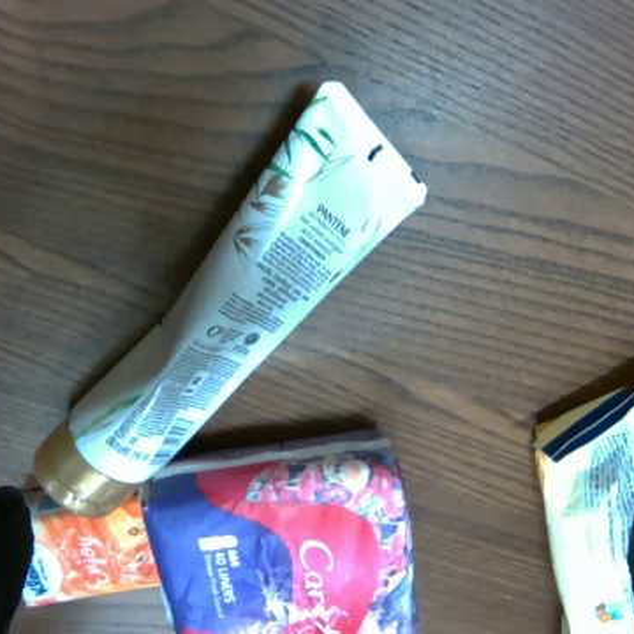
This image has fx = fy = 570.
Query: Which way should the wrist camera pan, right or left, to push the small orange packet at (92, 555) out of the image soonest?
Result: Right
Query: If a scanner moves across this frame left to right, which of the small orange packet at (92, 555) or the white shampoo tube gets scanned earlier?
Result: The small orange packet
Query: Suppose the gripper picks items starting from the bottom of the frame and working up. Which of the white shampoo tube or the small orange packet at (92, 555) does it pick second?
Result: The white shampoo tube
